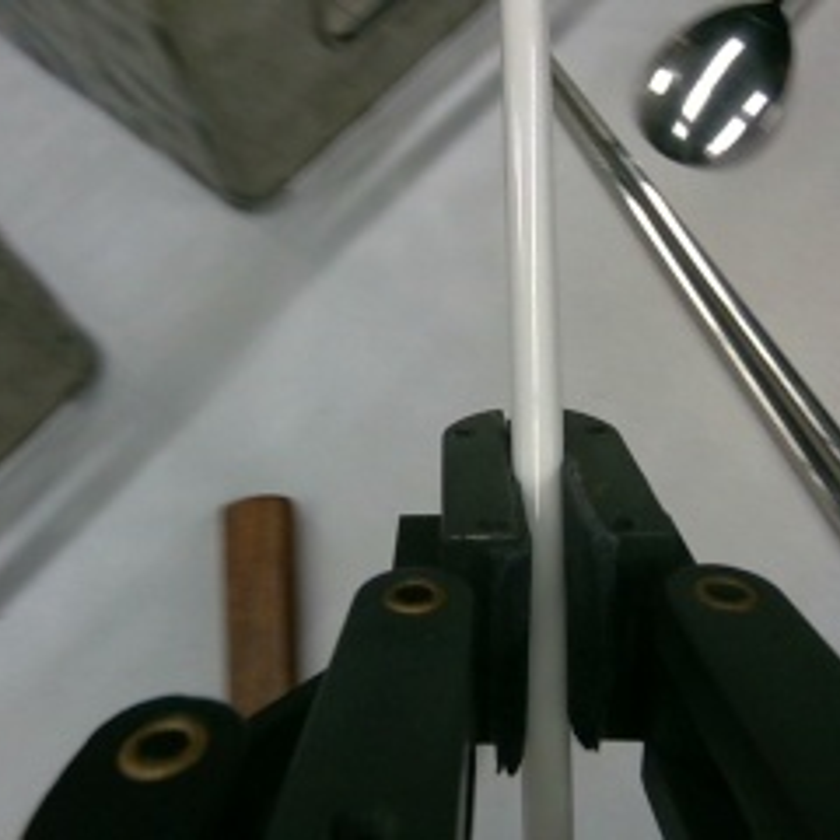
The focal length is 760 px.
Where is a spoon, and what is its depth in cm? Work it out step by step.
Position in the image: (722, 68)
Endpoints: (651, 59), (782, 97)
Span in the image = sqrt((782 - 651)^2 + (97 - 59)^2) = 136 px
Physical span ≈ 3.8 cm
Depth = focal length * physical span / span in the image = 760 * 3.8 / 136 = 21.2 cm
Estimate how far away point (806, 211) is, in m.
0.208
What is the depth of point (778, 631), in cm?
6.6
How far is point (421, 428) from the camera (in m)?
0.183
